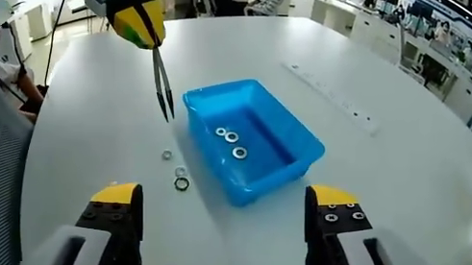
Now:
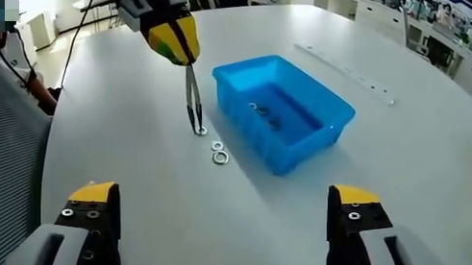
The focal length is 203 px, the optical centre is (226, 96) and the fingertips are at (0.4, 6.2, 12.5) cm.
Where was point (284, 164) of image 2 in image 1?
[240, 200]
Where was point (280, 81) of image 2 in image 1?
[255, 105]
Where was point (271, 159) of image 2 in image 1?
[230, 193]
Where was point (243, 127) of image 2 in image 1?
[208, 155]
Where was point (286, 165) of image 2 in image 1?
[246, 200]
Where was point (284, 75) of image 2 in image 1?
[259, 100]
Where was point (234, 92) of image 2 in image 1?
[203, 118]
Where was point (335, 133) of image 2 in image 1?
[302, 170]
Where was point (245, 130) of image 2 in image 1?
[210, 158]
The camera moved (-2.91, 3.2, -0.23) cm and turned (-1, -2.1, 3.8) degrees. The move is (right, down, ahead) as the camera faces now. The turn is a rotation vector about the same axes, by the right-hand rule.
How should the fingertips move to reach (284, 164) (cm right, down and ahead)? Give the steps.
Match in image 1: (240, 200)
Lens distortion: too large to triangulate
Depth by eye ~ 18.7 cm
Right of the camera ~ 5.7 cm
Down from the camera ~ 6.8 cm
Offset = (right, down, depth) - fingertips = (5.7, 6.8, 18.7) - (0.4, 6.2, 12.5) = (5.3, 0.6, 6.2) cm
Is that point where the fingertips would close? no
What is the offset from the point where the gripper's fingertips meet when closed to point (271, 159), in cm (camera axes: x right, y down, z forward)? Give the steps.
Match in image 1: (230, 193)
Lens distortion: too large to triangulate
Depth by eye ~ 20.2 cm
Right of the camera ~ 4.7 cm
Down from the camera ~ 6.7 cm
Offset = (right, down, depth) - fingertips = (4.7, 6.7, 20.2) - (0.4, 6.2, 12.5) = (4.3, 0.5, 7.7) cm
Is that point where the fingertips would close? no
